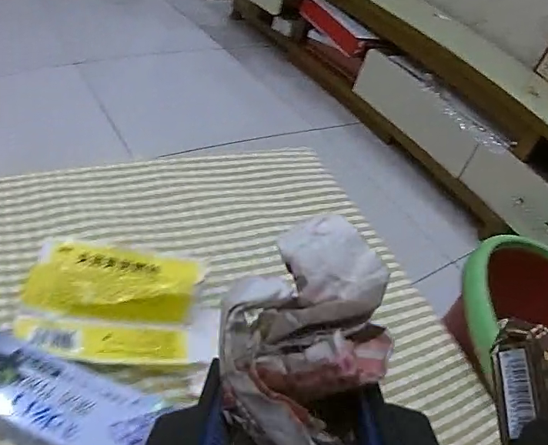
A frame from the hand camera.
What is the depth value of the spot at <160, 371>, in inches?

The camera is 11.0 in from the spot at <160, 371>.

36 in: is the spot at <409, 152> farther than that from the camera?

yes

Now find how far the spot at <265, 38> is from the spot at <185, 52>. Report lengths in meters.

Close to 0.428 m.

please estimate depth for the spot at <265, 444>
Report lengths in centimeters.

9.4 cm or so.

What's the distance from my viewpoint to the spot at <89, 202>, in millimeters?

The camera is 370 mm from the spot at <89, 202>.

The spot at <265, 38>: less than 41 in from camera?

no

